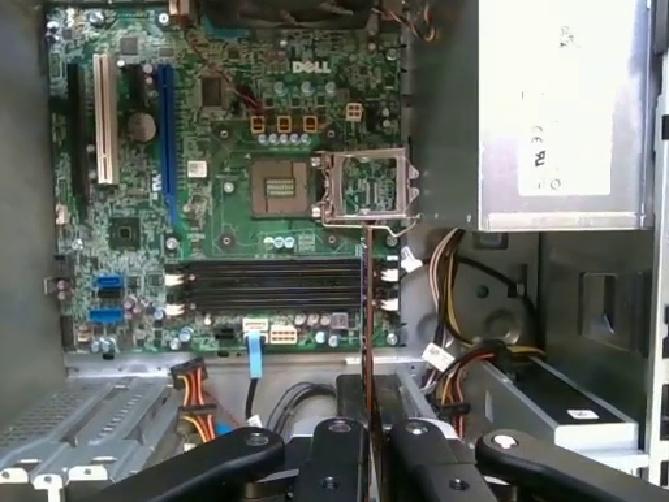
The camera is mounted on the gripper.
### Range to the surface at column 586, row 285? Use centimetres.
23.8 centimetres from the camera.

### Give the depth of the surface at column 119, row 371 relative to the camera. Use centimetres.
Estimated at 37.4 centimetres.

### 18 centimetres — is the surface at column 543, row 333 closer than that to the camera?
nope

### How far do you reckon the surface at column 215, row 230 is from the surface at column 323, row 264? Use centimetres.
Best guess: 8.0 centimetres.

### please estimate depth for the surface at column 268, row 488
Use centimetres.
Maybe 10.4 centimetres.

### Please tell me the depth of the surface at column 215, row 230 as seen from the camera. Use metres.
Depth: 0.364 metres.

